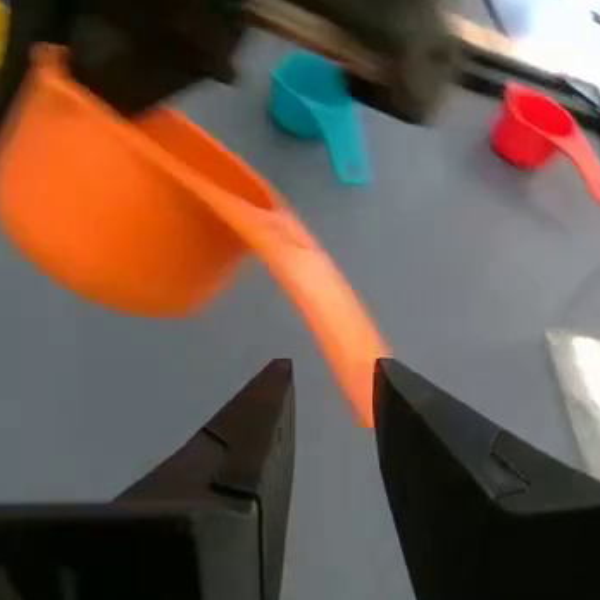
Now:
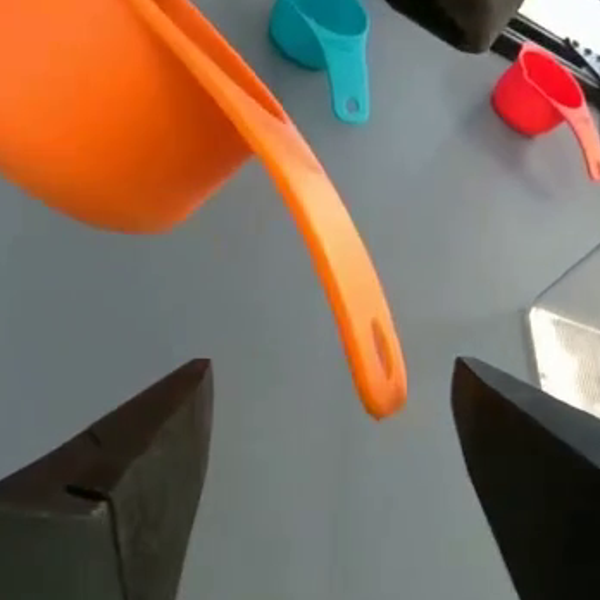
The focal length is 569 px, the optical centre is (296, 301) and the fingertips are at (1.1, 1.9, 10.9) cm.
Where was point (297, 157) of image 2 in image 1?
[290, 242]
